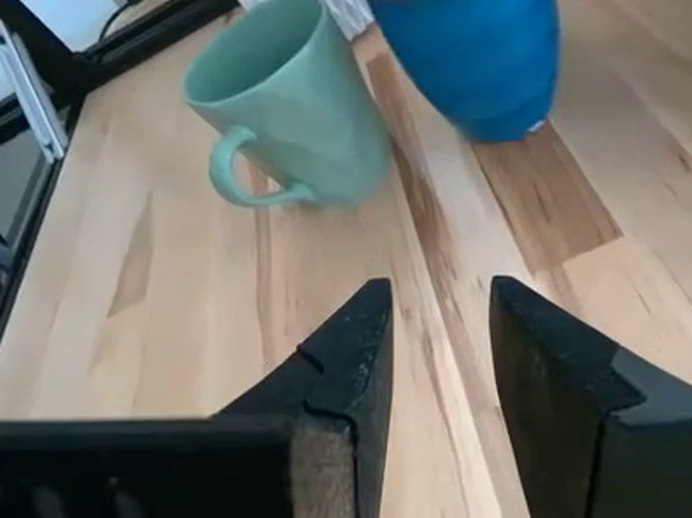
Query: Coming at the blue mug at pixel (463,4) from the side opposite the green mug at pixel (277,90): is that the right or left in the camera image?
Result: right
Query: Viewed upside down, would the green mug at pixel (277,90) look higher in the photo than the blue mug at pixel (463,4)?
Result: yes
Query: If you walked around to the far side and faced the camera, would the blue mug at pixel (463,4) be on your right or left relative to the green mug at pixel (277,90)?
Result: left
